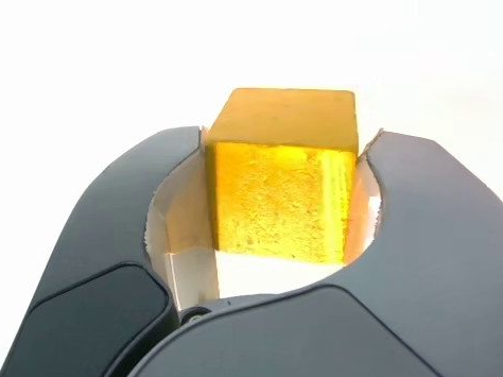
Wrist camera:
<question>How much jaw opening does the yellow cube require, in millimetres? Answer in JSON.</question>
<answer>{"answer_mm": 36}</answer>
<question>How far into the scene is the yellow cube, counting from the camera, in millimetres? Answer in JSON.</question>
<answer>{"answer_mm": 101}</answer>
